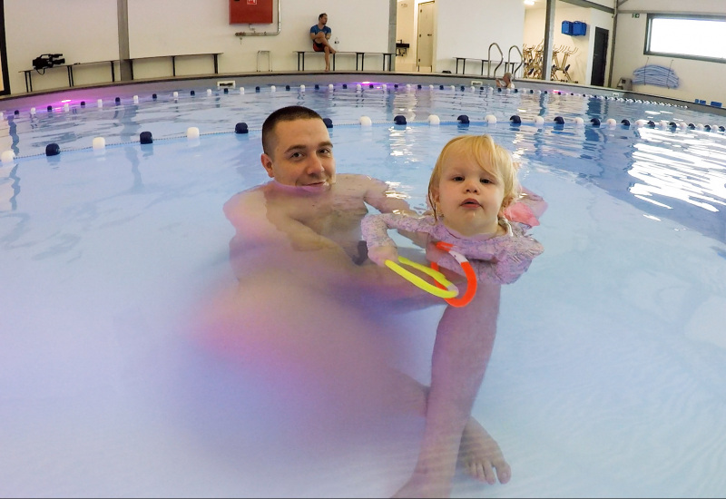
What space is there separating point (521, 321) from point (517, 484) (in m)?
1.02

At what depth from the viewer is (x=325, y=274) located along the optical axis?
7.73ft

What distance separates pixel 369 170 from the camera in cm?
523

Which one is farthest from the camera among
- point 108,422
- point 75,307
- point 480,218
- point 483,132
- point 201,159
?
point 483,132

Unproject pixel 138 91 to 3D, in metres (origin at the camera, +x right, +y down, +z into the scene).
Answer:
(-4.75, -3.35, 12.98)

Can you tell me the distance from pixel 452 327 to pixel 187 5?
1540 centimetres

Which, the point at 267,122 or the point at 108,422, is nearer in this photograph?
the point at 108,422

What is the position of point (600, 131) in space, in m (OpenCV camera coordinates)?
(3.31, -1.65, 8.55)

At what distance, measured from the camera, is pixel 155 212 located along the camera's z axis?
393 centimetres

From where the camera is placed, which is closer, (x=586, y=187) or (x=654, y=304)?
(x=654, y=304)

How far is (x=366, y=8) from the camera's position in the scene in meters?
17.7

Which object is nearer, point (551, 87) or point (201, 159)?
point (201, 159)

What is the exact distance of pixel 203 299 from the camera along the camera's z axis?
8.35ft

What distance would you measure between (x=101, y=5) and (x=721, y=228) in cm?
1373

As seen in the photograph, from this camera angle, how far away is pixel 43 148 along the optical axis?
6527 mm

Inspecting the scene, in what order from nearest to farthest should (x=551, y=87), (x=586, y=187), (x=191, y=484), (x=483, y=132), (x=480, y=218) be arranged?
1. (x=191, y=484)
2. (x=480, y=218)
3. (x=586, y=187)
4. (x=483, y=132)
5. (x=551, y=87)

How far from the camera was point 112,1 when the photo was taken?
13.8 meters

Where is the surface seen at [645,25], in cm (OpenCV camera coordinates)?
(1027, -813, 2227)

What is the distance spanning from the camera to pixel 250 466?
157 cm

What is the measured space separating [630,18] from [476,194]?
24.6 m

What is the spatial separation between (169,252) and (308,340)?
1.42m

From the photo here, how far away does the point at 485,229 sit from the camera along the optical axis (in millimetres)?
2232

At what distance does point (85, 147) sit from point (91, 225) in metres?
3.23
